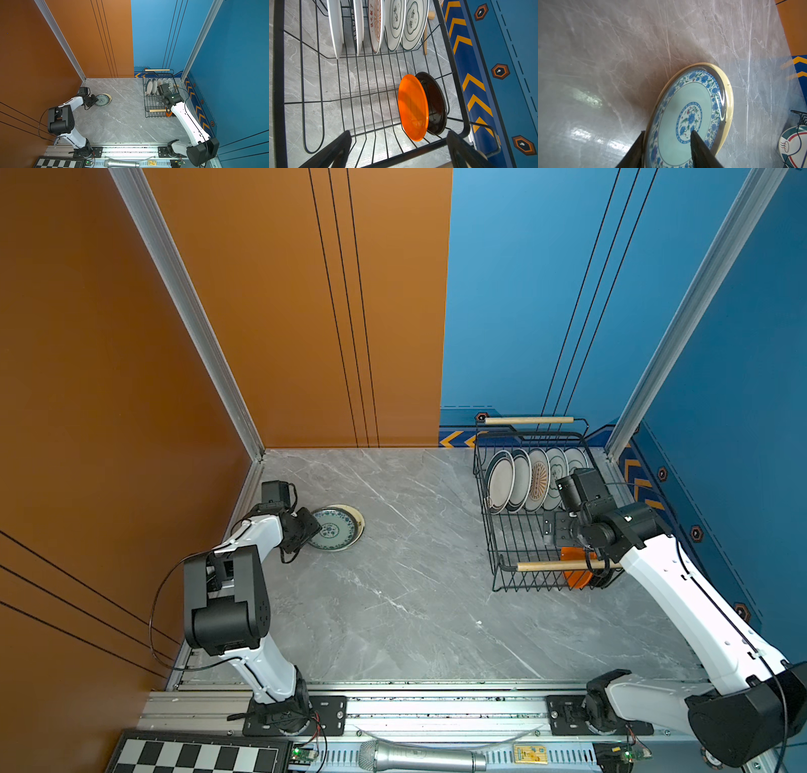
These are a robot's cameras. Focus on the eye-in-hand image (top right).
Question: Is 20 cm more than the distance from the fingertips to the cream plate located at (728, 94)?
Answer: Yes

